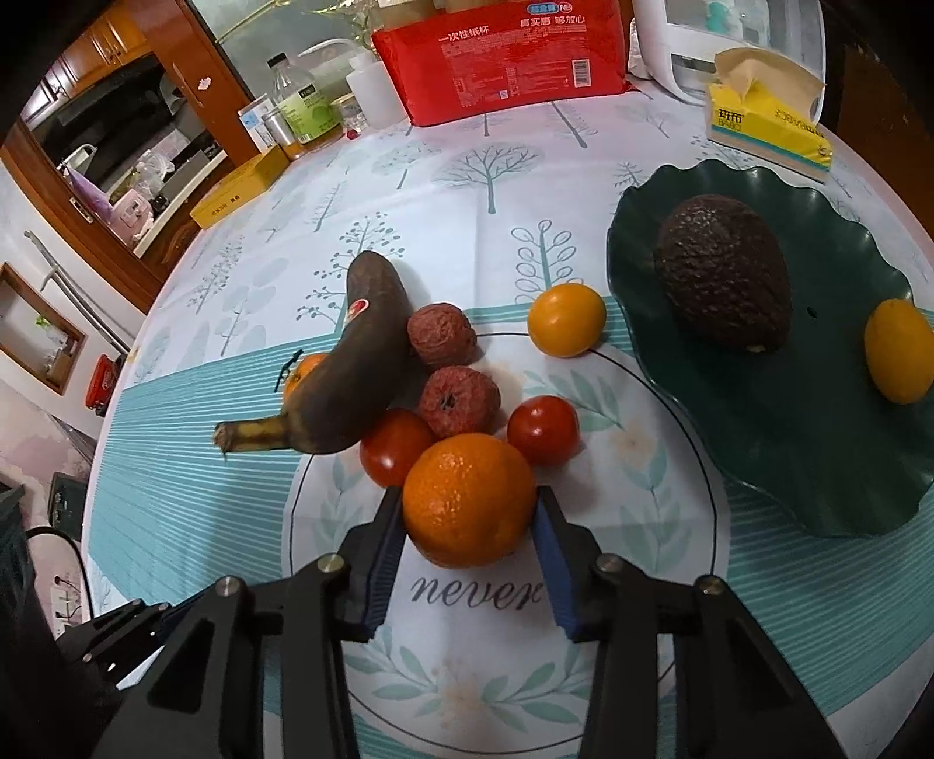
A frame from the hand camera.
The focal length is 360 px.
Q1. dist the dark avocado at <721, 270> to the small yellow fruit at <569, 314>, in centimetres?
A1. 6.5 centimetres

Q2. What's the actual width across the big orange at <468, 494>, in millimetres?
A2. 41 millimetres

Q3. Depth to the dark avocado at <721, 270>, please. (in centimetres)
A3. 9.9 centimetres

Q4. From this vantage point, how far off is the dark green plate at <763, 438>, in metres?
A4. 0.105 metres

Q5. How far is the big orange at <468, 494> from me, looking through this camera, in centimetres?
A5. 9.8 centimetres

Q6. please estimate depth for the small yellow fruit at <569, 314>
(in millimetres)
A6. 137 millimetres

